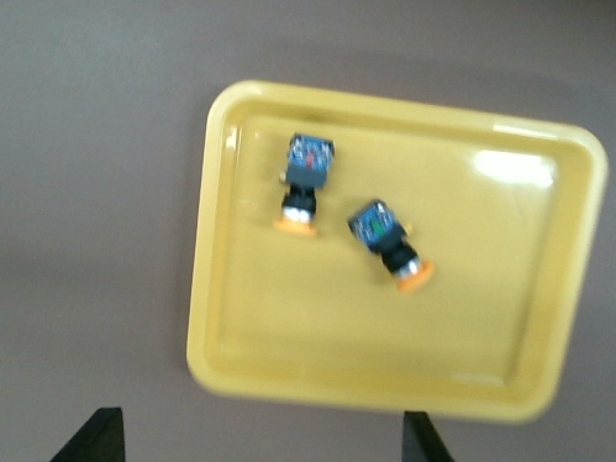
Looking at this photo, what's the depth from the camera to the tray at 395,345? Maybe 447 mm.
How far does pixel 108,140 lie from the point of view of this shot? 407 mm from the camera.
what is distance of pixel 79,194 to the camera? That's 412 mm.
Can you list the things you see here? A tray, small switch-like parts, and gripper tips.
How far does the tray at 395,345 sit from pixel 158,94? It comes to 308 mm.
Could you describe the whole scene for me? A shallow yellow tray with rounded corners sits on a plain grey surface, seen from above. Inside it lie small parts with blue and black bodies and orange ends, and light glares off the tray's right side. The dark tips of a gripper poke in at the bottom of the picture.
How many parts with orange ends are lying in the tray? There are two of them.
